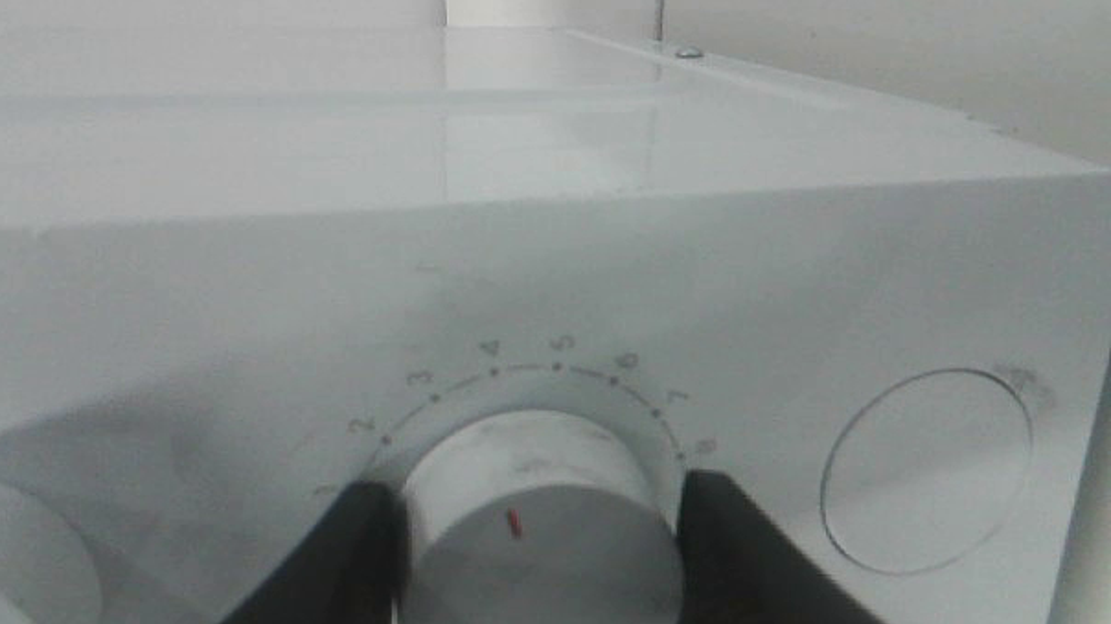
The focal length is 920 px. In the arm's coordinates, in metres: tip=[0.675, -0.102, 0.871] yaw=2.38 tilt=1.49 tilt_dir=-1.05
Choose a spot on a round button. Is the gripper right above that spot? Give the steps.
Round button: pixel (927, 468)
Going straight down, the gripper lands at: (524, 553)
Offset right in the image: about -0.012 m, after correcting for the viewing angle (in raw pixels, the point is right of the landing spot)
Offset up in the image: about 0.007 m
Image right, in the arm's axes = (cos(yaw), sin(yaw)) = (cos(2.38), sin(2.38)) = (-0.724, 0.690)
Image up, in the arm's axes = (-sin(yaw), cos(yaw)) = (-0.690, -0.724)
Move = offset right * image right + offset up * image up = -0.012 * (-0.724, 0.690) + 0.007 * (-0.690, -0.724) = (0.004, -0.013) m
Goal = tip + move = (0.675, -0.102) + (0.004, -0.013) = (0.679, -0.115) m
Distance to move = sqrt(0.004^2 + (-0.013)^2) = 0.014 m
Lined up (within 0.02 m)? 0.014 < 0.02, so yes
